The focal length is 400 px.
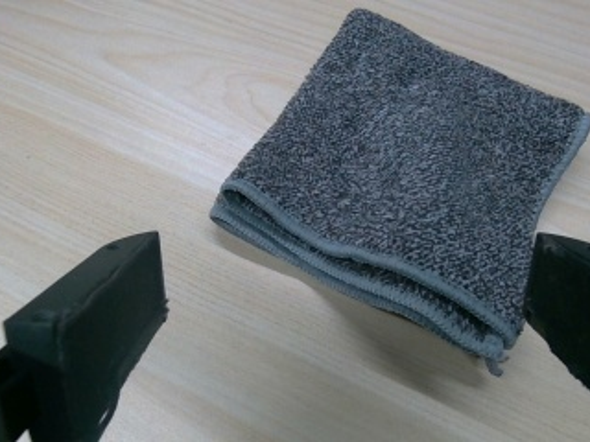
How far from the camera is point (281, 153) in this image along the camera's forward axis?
180 millimetres

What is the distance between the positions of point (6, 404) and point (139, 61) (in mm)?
219

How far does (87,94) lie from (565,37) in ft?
0.943

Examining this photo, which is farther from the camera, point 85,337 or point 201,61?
point 201,61

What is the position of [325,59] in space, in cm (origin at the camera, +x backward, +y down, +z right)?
(-20.5, -8.3, 1.6)

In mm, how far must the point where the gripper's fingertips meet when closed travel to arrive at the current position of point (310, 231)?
55

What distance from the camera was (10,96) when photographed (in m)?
0.223

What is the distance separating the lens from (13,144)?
209mm

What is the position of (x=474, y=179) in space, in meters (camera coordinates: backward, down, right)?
(-0.174, -0.018, 0.079)

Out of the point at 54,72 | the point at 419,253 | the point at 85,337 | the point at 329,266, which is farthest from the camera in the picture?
the point at 54,72

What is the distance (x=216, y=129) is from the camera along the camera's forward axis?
0.696ft

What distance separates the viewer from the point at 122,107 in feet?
0.718

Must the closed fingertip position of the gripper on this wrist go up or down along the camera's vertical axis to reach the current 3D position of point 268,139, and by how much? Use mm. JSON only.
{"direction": "up", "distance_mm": 44}

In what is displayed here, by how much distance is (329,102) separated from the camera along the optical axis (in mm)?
195

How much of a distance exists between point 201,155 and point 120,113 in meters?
0.054

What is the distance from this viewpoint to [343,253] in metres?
0.158

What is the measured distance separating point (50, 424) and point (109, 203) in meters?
0.146

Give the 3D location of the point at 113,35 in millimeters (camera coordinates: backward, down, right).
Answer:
(-244, -112, -109)

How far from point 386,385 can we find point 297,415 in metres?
0.036

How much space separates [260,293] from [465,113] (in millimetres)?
128

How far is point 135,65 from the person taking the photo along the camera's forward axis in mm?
233

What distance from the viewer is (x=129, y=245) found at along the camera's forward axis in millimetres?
83

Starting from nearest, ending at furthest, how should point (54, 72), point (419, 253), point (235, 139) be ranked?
point (419, 253), point (235, 139), point (54, 72)

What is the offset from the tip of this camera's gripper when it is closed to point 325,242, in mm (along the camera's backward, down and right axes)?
(-53, 2, 0)

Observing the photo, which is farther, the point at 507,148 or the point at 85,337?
the point at 507,148

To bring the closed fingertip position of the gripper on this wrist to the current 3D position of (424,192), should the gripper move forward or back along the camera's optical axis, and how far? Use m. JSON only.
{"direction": "forward", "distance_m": 0.044}

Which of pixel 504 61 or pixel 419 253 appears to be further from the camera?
pixel 504 61
